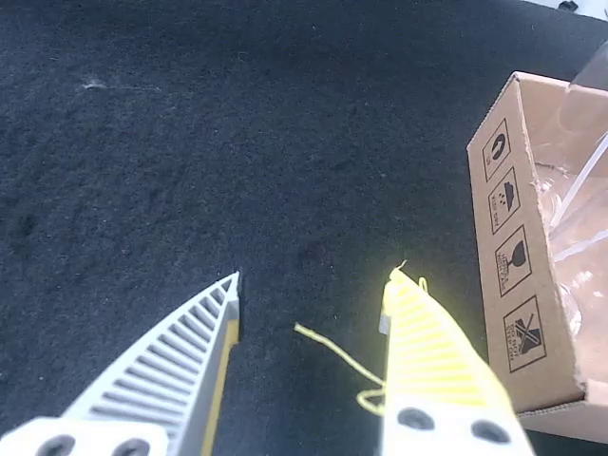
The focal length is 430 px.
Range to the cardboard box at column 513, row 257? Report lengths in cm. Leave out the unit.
17
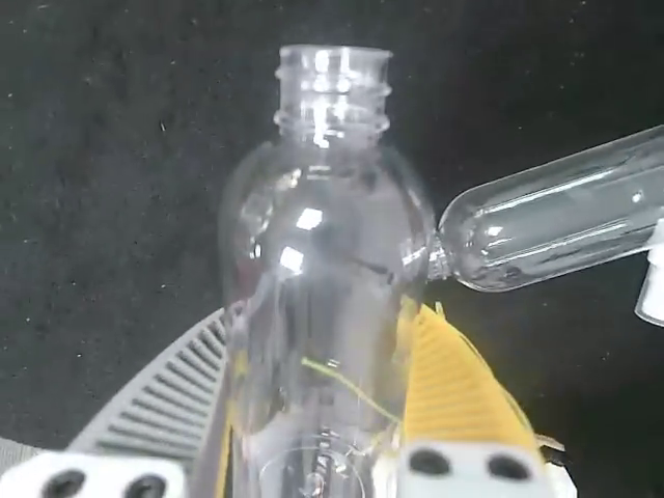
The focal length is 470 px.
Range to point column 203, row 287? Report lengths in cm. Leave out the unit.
22
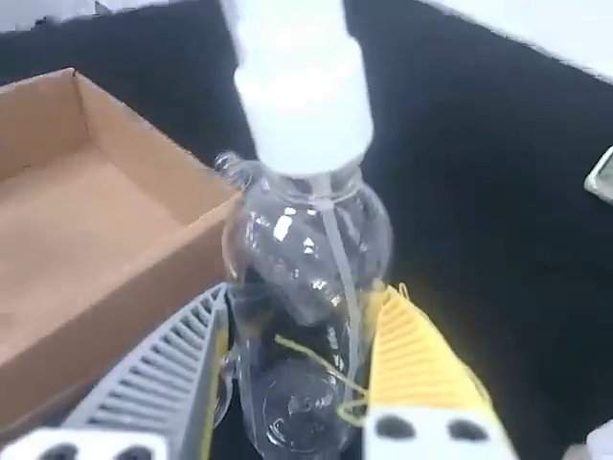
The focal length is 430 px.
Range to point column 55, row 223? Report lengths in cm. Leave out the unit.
25
